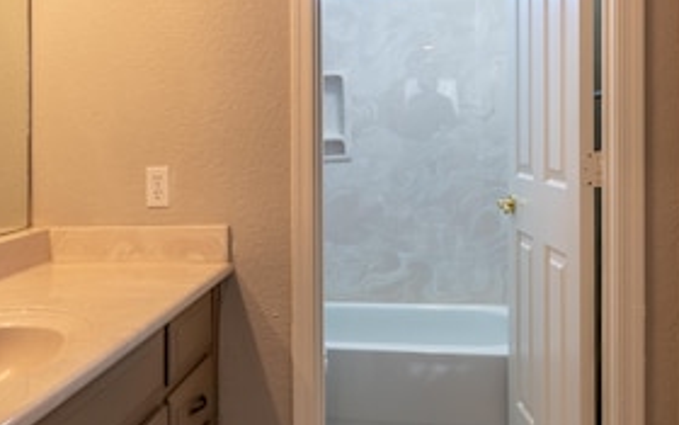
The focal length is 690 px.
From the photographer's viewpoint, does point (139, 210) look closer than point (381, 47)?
Yes

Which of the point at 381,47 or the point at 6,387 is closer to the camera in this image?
the point at 6,387

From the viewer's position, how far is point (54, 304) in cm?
137

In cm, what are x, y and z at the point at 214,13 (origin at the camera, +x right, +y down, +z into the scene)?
(-33, -52, 180)

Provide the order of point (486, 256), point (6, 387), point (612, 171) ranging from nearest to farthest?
point (6, 387), point (612, 171), point (486, 256)

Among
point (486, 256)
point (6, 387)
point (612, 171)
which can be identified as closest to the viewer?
point (6, 387)

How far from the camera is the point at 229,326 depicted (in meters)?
1.82

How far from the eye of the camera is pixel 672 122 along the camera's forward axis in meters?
1.65

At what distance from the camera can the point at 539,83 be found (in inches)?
83.4

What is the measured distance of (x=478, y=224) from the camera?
3.40 meters

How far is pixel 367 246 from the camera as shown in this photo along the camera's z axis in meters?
3.48

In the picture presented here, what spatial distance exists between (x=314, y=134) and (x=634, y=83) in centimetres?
74

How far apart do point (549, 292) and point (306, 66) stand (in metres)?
0.96

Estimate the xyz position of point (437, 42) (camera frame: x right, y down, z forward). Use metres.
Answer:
(0.46, -0.82, 3.41)

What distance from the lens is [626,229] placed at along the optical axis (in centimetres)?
165

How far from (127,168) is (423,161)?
73.1 inches

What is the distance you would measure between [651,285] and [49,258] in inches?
60.6

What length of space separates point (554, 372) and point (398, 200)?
155 cm

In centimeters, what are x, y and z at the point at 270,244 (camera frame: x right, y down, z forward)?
(-19, 8, 180)

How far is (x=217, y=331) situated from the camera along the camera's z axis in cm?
180

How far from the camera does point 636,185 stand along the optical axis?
1.64m

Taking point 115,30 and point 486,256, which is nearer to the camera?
point 115,30

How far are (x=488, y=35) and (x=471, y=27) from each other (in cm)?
9
